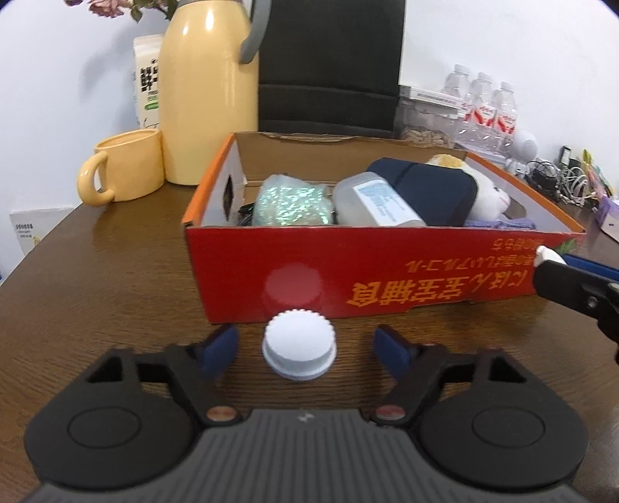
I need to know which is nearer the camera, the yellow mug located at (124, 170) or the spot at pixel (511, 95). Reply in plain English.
The nearer to the camera, of the yellow mug located at (124, 170) and the spot at pixel (511, 95), is the yellow mug located at (124, 170).

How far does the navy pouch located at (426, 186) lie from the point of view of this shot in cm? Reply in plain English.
The navy pouch located at (426, 186) is at a depth of 21.7 cm.

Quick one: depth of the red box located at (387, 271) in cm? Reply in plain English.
The camera is separated from the red box located at (387, 271) by 16.0 cm.

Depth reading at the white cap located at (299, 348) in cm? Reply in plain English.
The z-distance from the camera to the white cap located at (299, 348) is 14.5 cm.

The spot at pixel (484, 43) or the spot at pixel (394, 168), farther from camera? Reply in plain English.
Of the spot at pixel (484, 43) and the spot at pixel (394, 168), the more remote from the camera is the spot at pixel (484, 43).

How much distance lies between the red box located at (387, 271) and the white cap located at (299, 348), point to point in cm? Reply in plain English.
The distance from the red box located at (387, 271) to the white cap located at (299, 348) is 6.5 cm.

